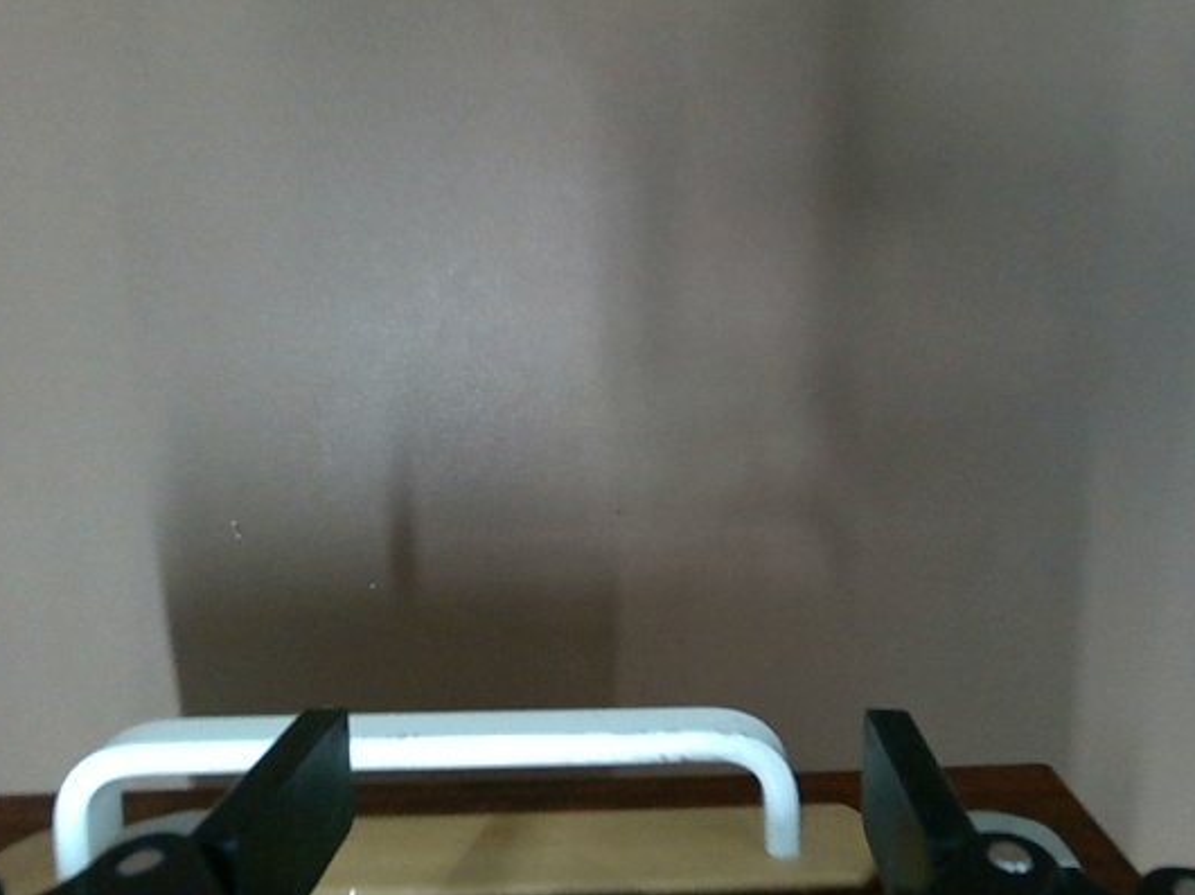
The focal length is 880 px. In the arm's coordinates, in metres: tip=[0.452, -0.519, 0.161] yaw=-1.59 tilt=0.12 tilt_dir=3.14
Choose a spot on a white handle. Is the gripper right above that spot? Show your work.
White handle: at (594, 736)
Spot straight below the gripper: (634, 473)
Error right in the picture ≈ -0.006 m
Error up in the picture ≈ -0.019 m
Picture right, in the arm's axes = (cos(yaw), sin(yaw)) = (cos(-1.59), sin(-1.59)) = (-0.019, -1.000)
Picture up, in the arm's axes = (-sin(yaw), cos(yaw)) = (1.000, -0.019)
Move = error right * picture right + error up * picture up = -0.006 * (-0.019, -1.000) + (-0.019) * (1.000, -0.019) = (-0.019, 0.006) m
New position = tip + move = (0.452, -0.519) + (-0.019, 0.006) = (0.433, -0.513) m
Distance to move = sqrt((-0.019)^2 + 0.006^2) = 0.01992 m
Lined up (within 0.02 m)? 0.01992 < 0.02, so yes
